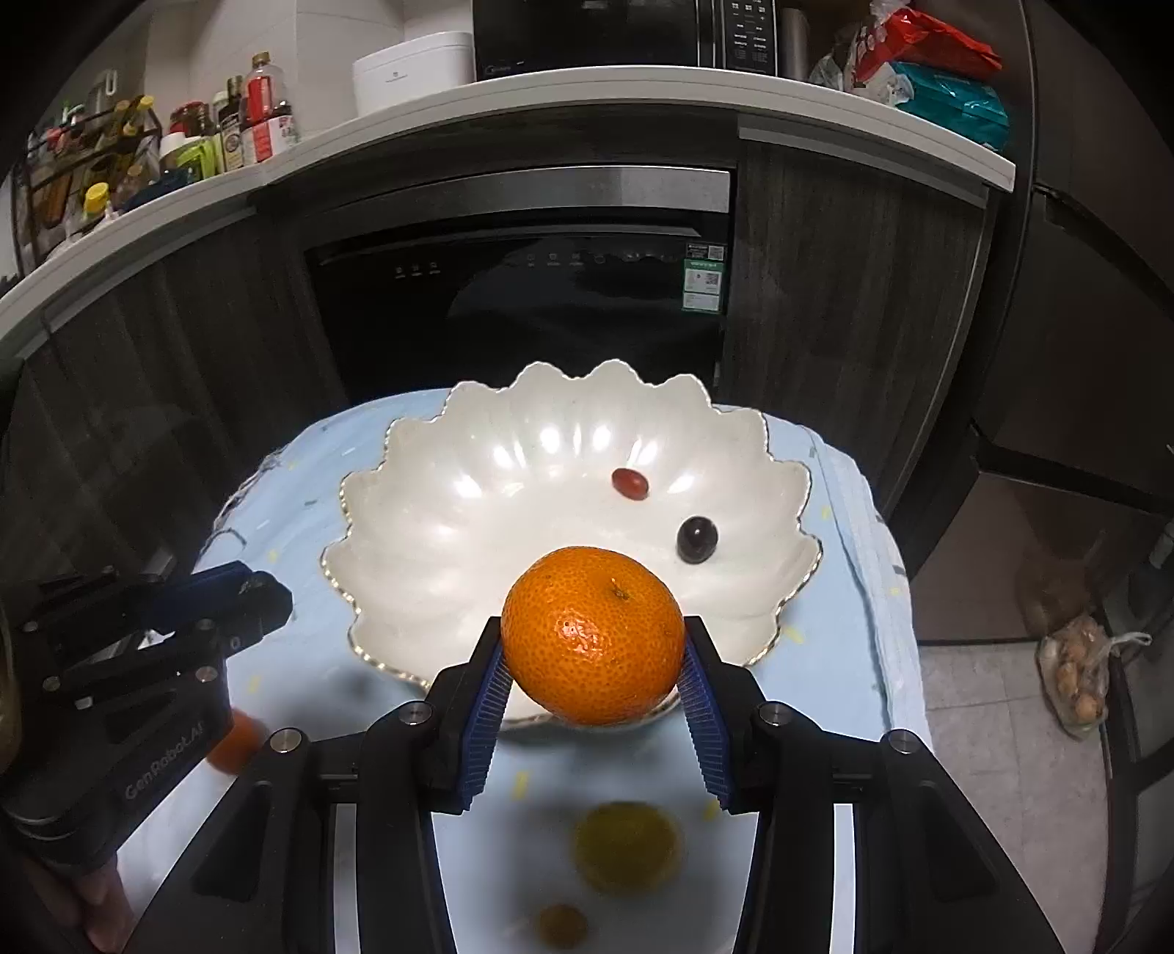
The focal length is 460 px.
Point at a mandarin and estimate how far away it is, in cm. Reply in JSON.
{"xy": [593, 635], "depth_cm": 9.2}
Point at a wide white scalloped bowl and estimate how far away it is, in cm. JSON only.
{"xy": [440, 542], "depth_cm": 30.0}
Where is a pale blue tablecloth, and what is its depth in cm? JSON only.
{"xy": [851, 513], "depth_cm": 30.4}
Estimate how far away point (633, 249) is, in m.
0.450
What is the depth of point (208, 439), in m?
0.435
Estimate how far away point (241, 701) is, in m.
0.210
